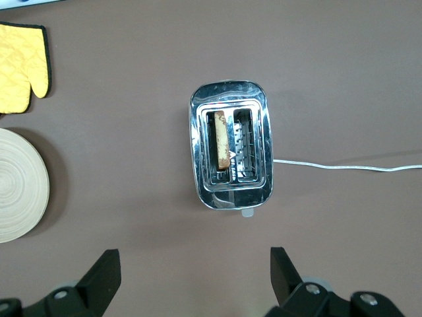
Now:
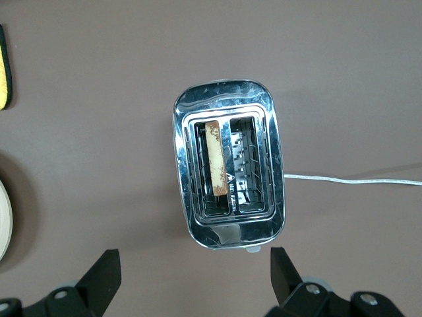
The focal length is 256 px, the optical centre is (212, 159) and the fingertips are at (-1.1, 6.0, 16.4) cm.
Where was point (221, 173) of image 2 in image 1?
[225, 148]
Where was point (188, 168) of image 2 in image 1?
[200, 146]
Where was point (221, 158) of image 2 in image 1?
[226, 137]
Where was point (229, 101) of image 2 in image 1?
[233, 97]
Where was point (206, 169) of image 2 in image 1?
[213, 150]
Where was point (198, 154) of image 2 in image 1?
[208, 136]
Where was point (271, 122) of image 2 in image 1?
[265, 113]
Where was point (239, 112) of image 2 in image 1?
[240, 105]
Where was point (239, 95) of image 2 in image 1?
[240, 92]
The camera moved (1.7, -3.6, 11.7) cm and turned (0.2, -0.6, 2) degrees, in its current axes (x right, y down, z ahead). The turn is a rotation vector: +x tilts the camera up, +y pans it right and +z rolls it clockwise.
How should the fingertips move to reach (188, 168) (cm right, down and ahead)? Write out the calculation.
Match in image 1: (200, 146)
Lens distortion: small
Corrected for the turn = (200, 146) rotated by (-0.2, 0.6, -2) degrees = (202, 147)
Disparity in y = 147 - 168 = -21 px
Pixels from centre = 147 - 159 = -12 px
Depth = (focal length · move down - pixels from centre · move ahead) / disparity = (256 · (-3.6) - (-12) · 11.7) / (-21) = (-921.6 - (-140.4)) / (-21) = -781.2 / (-21) = 37.2 cm
Right of the camera = (x - centre x) · depth / focal length = (188 - 212) · 37.2 / 256 = -3.5 cm
Down from the camera = (y - centre y) · depth / focal length = (168 - 159) · 37.2 / 256 = 1.3 cm
Offset = (right, down, depth) - fingertips = (-3.5, 1.3, 37.2) - (-1.1, 6.0, 16.4) = (-2.4, -4.7, 20.8) cm
Between the fingers? no
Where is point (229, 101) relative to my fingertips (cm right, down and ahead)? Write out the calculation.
Match in image 1: (233, 97)
Lens distortion: small
Corrected for the turn = (233, 97) rotated by (-0.2, 0.6, -2) degrees = (234, 97)
Disparity in x = 234 - 229 = 5 px, too small to triangulate
Depth ≈ 36.2 cm
Right of the camera = (x - centre x) · depth / focal length = (229 - 212) · 36.2 / 256 = 2.4 cm
Down from the camera = (y - centre y) · depth / focal length = (101 - 159) · 36.2 / 256 = -8.2 cm
Offset = (right, down, depth) - fingertips = (2.4, -8.2, 36.2) - (-1.1, 6.0, 16.4) = (3.5, -14.2, 19.8) cm
Between the fingers? no
